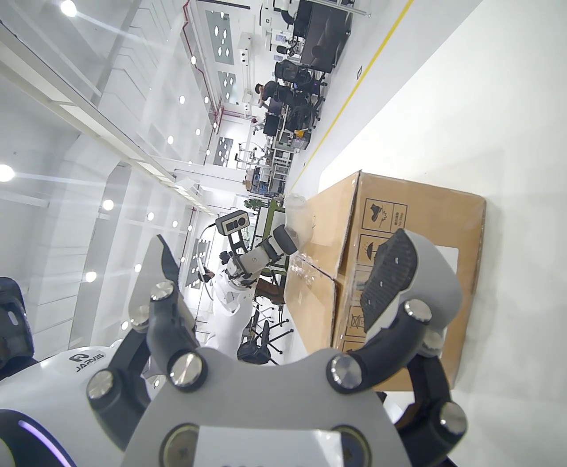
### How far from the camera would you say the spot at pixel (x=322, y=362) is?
6.1 cm

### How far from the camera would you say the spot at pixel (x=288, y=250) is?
40.2 cm

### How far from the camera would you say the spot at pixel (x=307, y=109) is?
422.8 cm

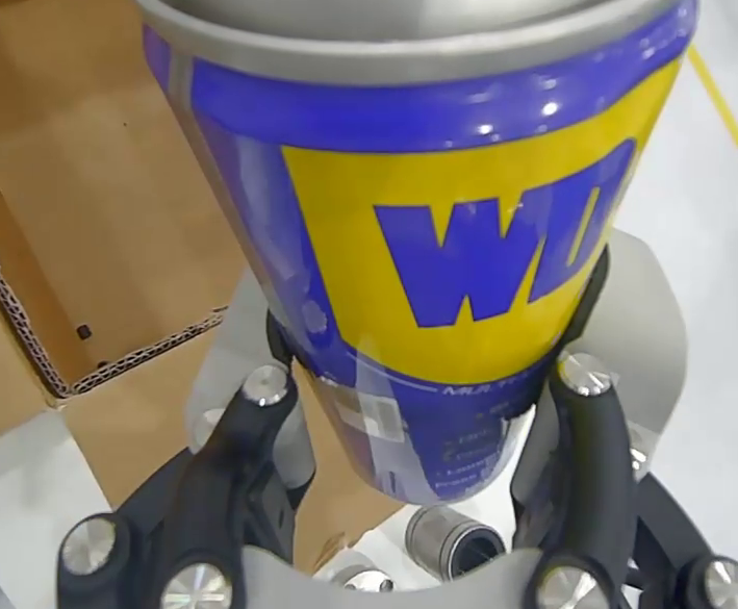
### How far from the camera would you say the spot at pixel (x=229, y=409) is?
9.0 cm

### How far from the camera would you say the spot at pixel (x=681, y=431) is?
143.4 cm

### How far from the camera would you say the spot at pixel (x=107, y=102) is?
36.8 cm

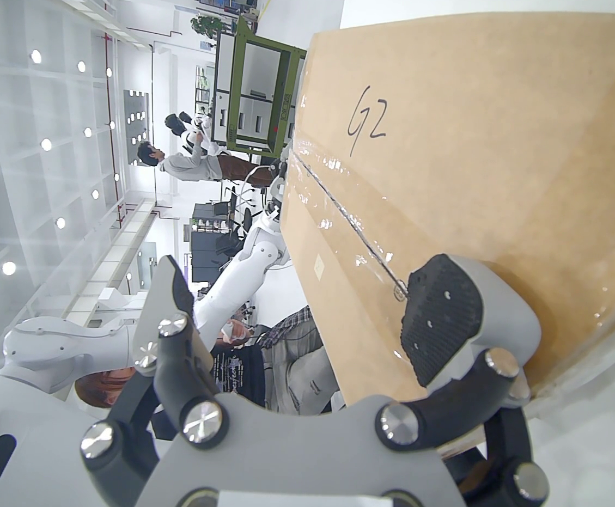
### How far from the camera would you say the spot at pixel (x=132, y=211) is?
614.5 cm

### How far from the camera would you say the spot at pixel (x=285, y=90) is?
154.0 cm

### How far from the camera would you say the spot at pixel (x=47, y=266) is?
477.6 cm

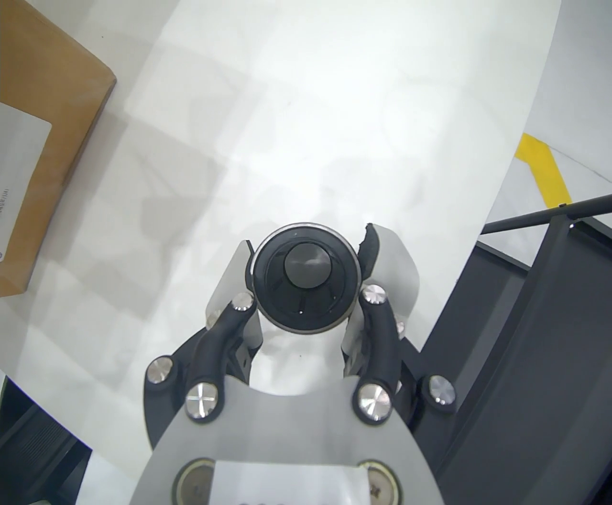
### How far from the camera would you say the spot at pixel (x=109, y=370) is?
19.7 cm

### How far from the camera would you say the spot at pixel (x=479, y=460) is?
32.6 cm

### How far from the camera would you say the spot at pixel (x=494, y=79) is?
15.4 cm

